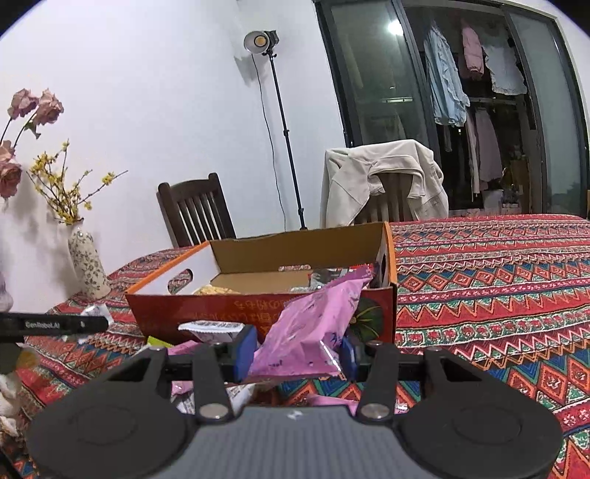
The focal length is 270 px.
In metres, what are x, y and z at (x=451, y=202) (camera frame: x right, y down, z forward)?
(1.866, -0.766, 2.849)

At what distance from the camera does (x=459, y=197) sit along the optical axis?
281.6 centimetres

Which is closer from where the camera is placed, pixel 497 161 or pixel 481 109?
pixel 481 109

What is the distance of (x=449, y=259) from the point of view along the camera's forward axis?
40.1 cm

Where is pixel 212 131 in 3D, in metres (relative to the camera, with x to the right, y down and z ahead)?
(-0.431, -0.698, 1.256)

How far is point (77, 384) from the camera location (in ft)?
0.80

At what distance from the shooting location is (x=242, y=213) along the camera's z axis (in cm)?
149.9

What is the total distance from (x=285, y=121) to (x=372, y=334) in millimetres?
1847

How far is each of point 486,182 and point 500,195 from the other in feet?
1.42

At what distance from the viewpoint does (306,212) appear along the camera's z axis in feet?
6.37

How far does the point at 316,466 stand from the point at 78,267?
682 millimetres

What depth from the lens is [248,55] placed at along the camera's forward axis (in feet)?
5.02

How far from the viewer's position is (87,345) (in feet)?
1.09

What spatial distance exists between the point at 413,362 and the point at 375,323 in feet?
0.48

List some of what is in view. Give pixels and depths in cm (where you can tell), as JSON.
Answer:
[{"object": "cardboard box", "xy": [207, 313], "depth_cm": 27.6}, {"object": "lamp stand", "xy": [285, 132], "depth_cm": 172.9}, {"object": "pink snack bag", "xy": [313, 328]}]

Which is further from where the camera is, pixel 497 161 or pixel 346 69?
pixel 497 161

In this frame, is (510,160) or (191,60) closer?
(191,60)

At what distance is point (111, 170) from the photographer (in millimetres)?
708
